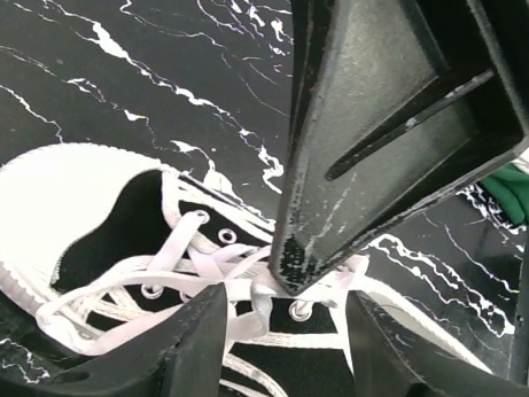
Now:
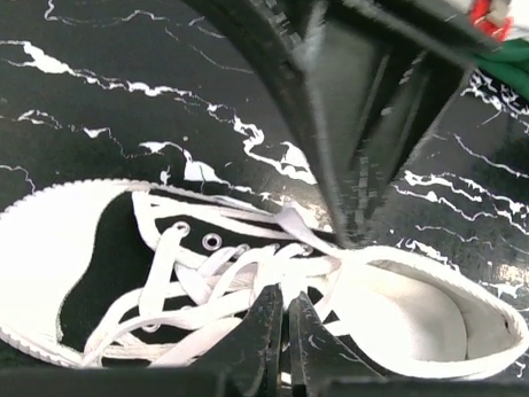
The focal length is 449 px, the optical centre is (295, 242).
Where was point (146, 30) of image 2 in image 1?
[204, 50]
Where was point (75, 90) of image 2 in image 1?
[127, 75]
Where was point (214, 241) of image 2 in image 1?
[229, 236]
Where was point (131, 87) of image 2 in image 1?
[178, 91]
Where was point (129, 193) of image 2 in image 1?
[159, 171]
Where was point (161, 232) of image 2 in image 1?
[182, 213]
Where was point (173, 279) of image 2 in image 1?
[185, 256]
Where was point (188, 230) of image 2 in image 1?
[208, 219]
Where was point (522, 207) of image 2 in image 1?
[491, 305]
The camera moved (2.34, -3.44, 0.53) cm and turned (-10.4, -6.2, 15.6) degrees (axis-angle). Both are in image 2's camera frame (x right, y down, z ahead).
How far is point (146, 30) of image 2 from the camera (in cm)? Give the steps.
In image 1: (204, 50)
Lens distortion: small
With the camera's turn undone = (204, 50) rotated by (10.4, 6.2, -15.6) degrees = (184, -20)
Parallax in y = -20 - 30 = -50 px
Pixels from centre = -20 - 242 = -262 px
Depth = (focal length · move down - pixels from centre · move ahead) / parallax = (449 · (-3.44) - (-262) · 0.53) / (-50) = (-1544.56 - (-138.86)) / (-50) = -1405.7 / (-50) = 28.1 cm
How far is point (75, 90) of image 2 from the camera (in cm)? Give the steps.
In image 1: (127, 75)
Lens distortion: small
With the camera's turn undone = (127, 75) rotated by (10.4, 6.2, -15.6) degrees = (119, 34)
Parallax in y = 34 - 90 = -56 px
Pixels from centre = 34 - 242 = -208 px
Depth = (focal length · move down - pixels from centre · move ahead) / parallax = (449 · (-3.44) - (-208) · 0.53) / (-56) = (-1544.56 - (-110.24)) / (-56) = -1434.32 / (-56) = 25.6 cm
